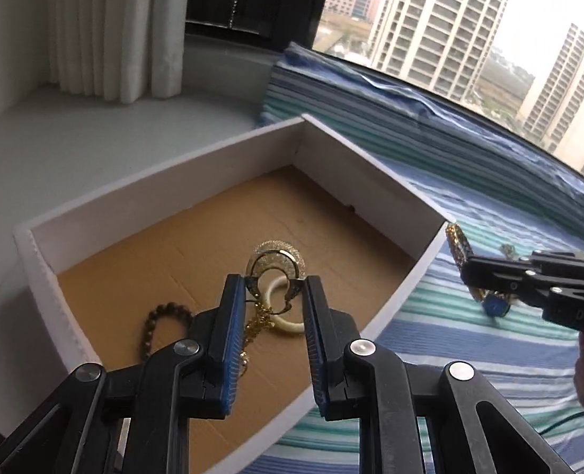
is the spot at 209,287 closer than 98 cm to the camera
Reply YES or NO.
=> YES.
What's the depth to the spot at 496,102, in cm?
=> 76.2 cm.
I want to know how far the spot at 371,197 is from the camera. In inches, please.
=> 20.5 in.
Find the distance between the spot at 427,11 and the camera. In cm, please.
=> 63.4 cm.
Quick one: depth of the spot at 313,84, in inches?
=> 26.1 in.
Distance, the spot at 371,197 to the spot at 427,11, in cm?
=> 55.8 cm.
